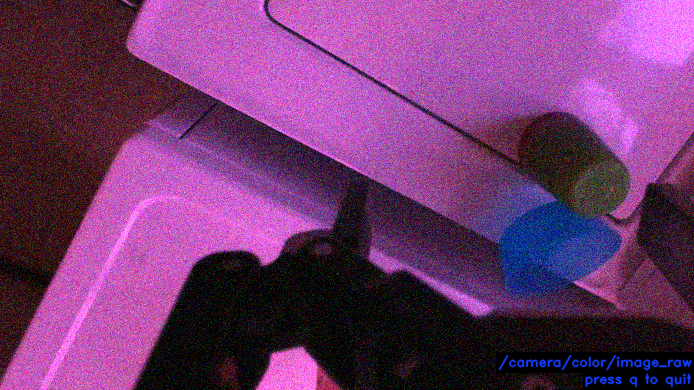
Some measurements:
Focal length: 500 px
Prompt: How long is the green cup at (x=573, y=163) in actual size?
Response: 114 mm

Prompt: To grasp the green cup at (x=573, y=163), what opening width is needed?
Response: 65 mm

